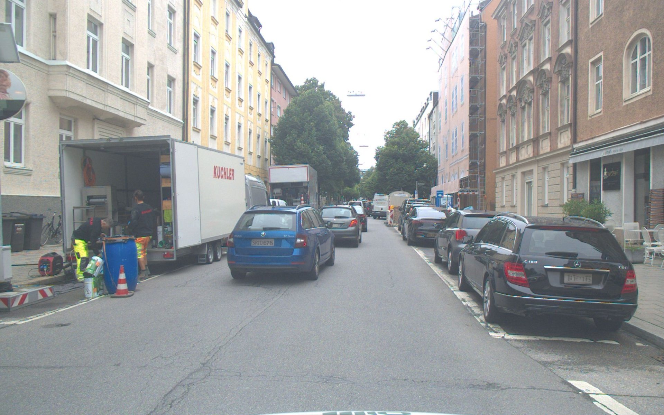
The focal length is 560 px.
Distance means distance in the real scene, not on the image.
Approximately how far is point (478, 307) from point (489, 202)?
3405cm

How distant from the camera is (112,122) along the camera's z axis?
23448mm

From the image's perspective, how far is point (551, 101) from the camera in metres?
26.6

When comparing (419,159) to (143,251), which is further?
(419,159)

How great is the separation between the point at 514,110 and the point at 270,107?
3084cm

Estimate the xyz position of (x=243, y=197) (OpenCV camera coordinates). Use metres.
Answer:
(-2.94, -0.21, 17.57)

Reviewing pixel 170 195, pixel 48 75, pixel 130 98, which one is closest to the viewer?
pixel 170 195

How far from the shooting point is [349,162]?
6527 cm

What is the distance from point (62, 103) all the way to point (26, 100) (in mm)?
11614

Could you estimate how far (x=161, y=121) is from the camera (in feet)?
94.3

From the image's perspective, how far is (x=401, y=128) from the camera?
70635 mm

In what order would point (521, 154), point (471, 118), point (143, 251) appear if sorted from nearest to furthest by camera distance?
1. point (143, 251)
2. point (521, 154)
3. point (471, 118)

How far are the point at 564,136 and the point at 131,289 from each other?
2077 centimetres

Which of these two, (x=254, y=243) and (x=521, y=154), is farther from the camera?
(x=521, y=154)

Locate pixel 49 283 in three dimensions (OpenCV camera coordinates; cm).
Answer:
(-584, 153, 1132)

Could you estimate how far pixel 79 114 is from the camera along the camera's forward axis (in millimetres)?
20782

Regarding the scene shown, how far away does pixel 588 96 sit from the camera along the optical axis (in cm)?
2214

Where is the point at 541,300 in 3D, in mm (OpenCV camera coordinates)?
(2439, 1090, 6669)

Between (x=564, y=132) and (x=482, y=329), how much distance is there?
20.0m

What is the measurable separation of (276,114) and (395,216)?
2536 cm

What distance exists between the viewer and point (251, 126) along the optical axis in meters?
49.7

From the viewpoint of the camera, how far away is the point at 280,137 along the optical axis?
53770 mm
